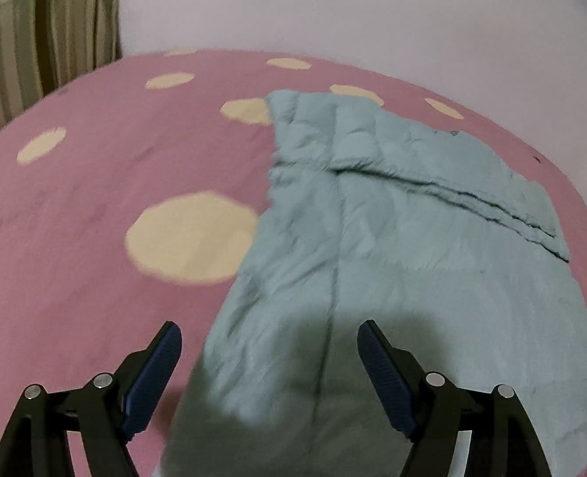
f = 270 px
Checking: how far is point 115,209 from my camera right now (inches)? 7.8
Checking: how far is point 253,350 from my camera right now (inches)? 4.7
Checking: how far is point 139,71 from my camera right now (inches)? 20.0
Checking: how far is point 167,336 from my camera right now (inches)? 3.5
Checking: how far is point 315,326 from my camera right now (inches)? 5.2
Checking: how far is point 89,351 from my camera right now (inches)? 4.5
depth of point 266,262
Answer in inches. 6.3
